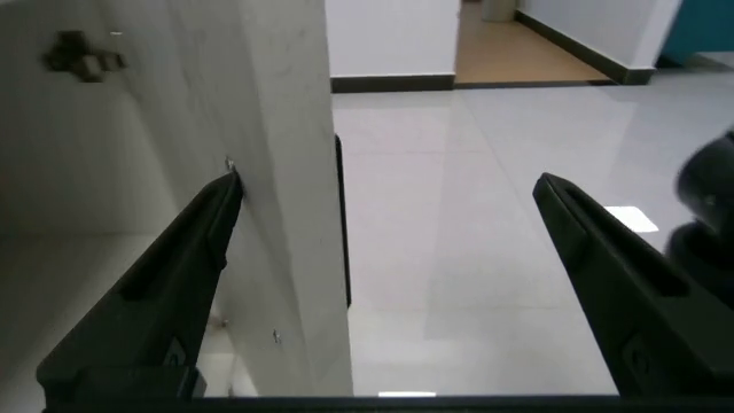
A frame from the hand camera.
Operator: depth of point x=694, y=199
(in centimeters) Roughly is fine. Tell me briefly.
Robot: From the lens, point x=694, y=199 is about 28 centimeters away.
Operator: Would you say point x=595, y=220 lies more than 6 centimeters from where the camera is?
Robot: yes
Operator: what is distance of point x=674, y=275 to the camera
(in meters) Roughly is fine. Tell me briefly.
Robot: Point x=674, y=275 is at a depth of 0.08 meters.
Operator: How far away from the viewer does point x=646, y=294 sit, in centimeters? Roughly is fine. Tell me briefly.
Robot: Point x=646, y=294 is at a depth of 8 centimeters.
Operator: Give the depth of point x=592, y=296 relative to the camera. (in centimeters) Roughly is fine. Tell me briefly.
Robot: Measured from the camera, point x=592, y=296 is 10 centimeters away.
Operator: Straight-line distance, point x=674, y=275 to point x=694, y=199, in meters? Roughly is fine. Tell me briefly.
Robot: A straight line from point x=674, y=275 to point x=694, y=199 would be 0.28 meters long.
